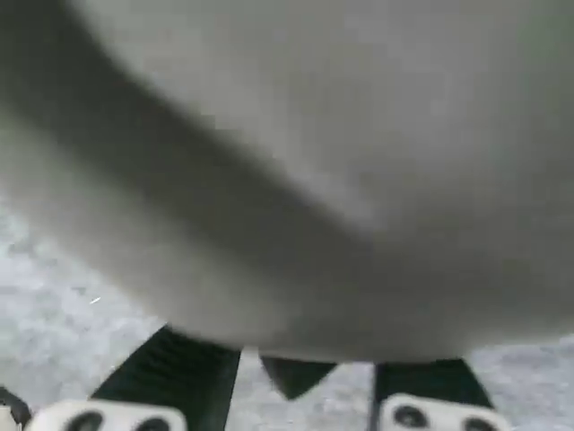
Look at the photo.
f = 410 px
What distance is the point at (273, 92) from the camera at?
96 mm.
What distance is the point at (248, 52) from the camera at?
93 mm.
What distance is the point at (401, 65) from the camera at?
85 mm.
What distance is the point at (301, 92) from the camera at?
94 mm.
